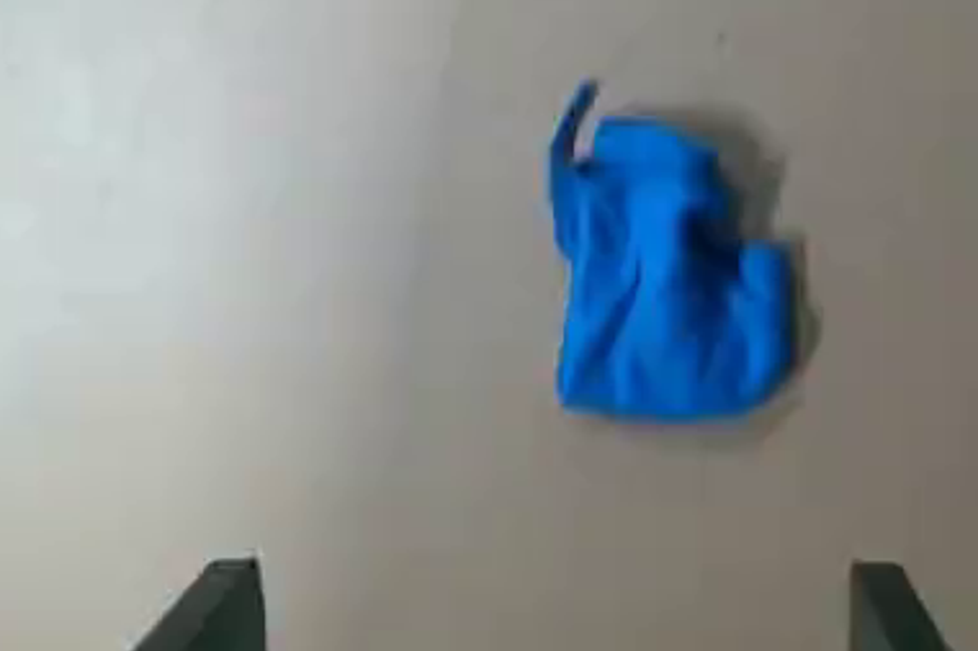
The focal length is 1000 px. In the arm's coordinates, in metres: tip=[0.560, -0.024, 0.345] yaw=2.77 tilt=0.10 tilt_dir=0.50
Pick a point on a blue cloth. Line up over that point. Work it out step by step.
Blue cloth: pixel (680, 310)
Where the gripper would land: (645, 213)
Offset right in the picture: about 0.016 m
Offset up in the picture: about -0.047 m
Picture right, in the arm's axes = (cos(yaw), sin(yaw)) = (cos(2.77), sin(2.77)) = (-0.932, 0.363)
Picture up, in the arm's axes = (-sin(yaw), cos(yaw)) = (-0.363, -0.932)
Move = offset right * picture right + offset up * picture up = 0.016 * (-0.932, 0.363) + (-0.047) * (-0.363, -0.932) = (0.002, 0.050) m
New position = tip + move = (0.560, -0.024) + (0.002, 0.050) = (0.562, 0.026) m
Distance to move = sqrt(0.002^2 + 0.050^2) = 0.050 m
Lined up already (within 0.02 m)? 0.050 >= 0.02, so no
